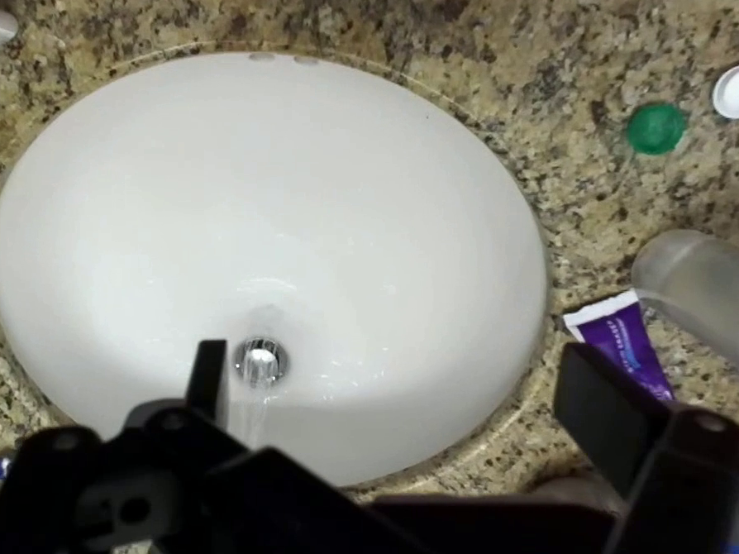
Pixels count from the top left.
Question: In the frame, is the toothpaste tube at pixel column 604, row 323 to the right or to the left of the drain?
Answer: Right

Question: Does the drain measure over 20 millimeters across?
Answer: Yes

